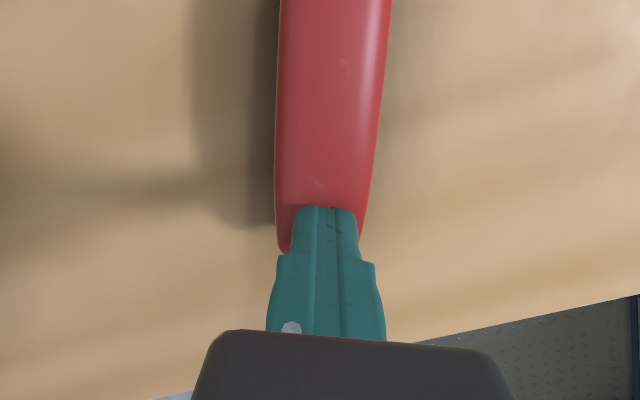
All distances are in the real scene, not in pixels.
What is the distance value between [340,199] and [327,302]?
0.058 m

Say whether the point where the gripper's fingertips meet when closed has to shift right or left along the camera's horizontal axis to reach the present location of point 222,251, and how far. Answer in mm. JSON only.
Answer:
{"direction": "left", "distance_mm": 49}

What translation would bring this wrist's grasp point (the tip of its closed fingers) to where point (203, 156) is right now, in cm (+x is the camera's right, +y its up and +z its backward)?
(-5.4, 3.0, -3.8)

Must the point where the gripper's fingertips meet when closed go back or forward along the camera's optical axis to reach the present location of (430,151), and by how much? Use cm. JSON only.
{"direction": "forward", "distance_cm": 3.6}

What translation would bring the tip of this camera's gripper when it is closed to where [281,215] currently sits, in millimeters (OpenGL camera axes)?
(-16, 5, -1)

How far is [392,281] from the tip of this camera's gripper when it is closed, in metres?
0.078

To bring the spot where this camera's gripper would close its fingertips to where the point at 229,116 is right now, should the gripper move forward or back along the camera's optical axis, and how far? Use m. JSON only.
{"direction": "forward", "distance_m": 0.031}

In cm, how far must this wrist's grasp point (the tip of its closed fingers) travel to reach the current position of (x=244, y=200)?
6.0

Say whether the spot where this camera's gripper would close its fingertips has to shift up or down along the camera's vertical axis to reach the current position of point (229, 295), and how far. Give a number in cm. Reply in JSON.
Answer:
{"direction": "down", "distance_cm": 3.9}

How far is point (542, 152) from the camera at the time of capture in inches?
8.01

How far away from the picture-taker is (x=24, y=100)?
198mm

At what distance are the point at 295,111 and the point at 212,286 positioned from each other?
0.120 metres

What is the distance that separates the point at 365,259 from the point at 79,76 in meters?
0.152

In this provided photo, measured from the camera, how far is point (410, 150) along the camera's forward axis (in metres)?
0.204

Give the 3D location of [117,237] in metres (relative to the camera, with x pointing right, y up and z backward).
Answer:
(-0.099, -0.018, -0.223)

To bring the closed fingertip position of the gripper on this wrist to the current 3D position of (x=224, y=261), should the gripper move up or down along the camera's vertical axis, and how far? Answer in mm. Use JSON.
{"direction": "down", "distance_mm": 20}

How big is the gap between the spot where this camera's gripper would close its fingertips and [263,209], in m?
0.056

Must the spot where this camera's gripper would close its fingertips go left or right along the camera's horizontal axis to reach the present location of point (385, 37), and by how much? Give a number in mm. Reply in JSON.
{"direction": "right", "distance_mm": 19}

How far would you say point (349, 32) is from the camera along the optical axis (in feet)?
0.460

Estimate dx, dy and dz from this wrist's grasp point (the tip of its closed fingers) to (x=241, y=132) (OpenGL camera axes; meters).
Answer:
(-0.036, 0.040, -0.034)
